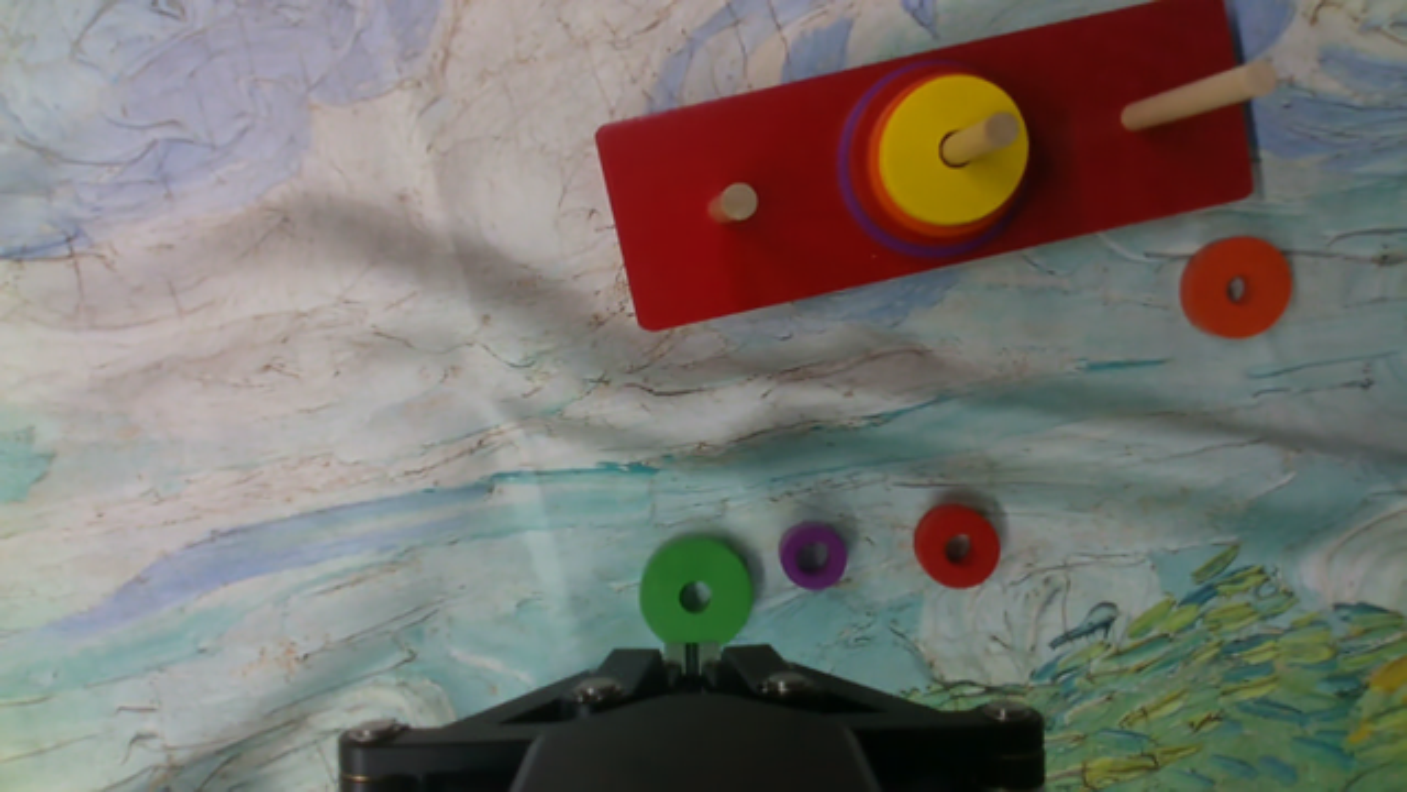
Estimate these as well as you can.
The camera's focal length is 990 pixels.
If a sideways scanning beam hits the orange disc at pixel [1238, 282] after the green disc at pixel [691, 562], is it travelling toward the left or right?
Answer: right
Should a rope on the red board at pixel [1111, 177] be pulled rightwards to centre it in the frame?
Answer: no
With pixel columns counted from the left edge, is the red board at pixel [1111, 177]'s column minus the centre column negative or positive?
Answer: positive
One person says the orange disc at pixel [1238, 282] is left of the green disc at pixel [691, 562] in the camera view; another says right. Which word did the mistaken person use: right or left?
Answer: left
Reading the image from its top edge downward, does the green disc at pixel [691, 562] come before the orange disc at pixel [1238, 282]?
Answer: no
